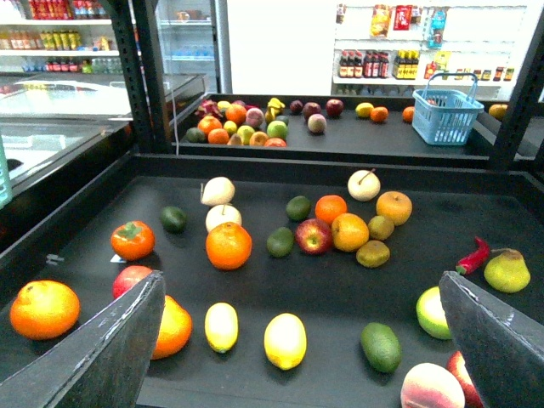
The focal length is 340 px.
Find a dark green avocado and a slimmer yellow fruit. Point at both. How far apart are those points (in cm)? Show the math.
Dark green avocado: pixel (382, 345), depth: about 51.5 cm
Slimmer yellow fruit: pixel (222, 326), depth: about 54.0 cm
Difference across the image: about 24.9 cm
Depth difference = 54.0 - 51.5 = 2.5 cm
Total distance = sqrt(difference across the image^2 + depth difference^2) = sqrt(24.9^2 + 2.5^2) = 25.0 cm
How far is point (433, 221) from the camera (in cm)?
89.6
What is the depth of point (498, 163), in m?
1.020
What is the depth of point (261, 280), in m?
0.697
